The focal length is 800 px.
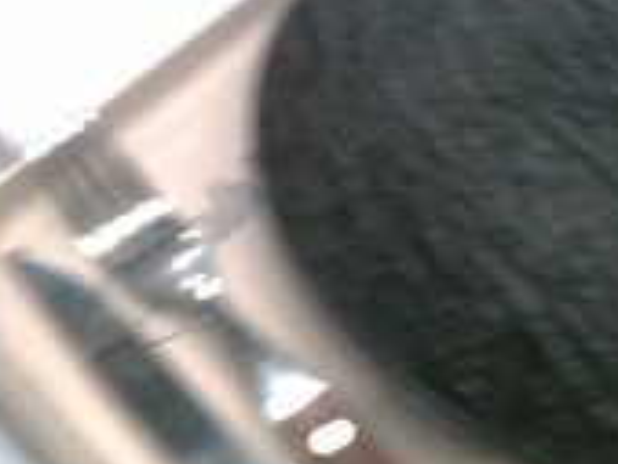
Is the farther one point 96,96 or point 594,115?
point 96,96

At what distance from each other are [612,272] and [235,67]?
5.04 inches

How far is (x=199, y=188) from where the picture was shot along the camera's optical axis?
0.745 ft

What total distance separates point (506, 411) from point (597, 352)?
0.026 metres

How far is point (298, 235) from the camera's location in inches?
7.93

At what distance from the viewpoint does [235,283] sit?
0.210 metres

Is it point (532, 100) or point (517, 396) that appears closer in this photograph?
point (517, 396)

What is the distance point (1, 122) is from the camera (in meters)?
0.249

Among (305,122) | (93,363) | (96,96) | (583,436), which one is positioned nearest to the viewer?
(583,436)

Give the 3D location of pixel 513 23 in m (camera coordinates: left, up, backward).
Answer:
(-0.060, 0.062, -0.235)

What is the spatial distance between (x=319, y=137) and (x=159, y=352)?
0.233 ft

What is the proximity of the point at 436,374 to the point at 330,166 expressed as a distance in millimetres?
62

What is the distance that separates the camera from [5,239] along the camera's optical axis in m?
0.218

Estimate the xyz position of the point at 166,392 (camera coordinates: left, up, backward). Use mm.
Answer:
(34, -38, -191)

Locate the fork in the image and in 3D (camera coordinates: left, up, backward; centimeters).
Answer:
(177, 253), at (3.6, -0.6, -21.5)

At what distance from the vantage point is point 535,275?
0.195 meters

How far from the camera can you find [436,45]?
9.10 inches

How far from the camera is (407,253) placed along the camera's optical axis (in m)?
0.197
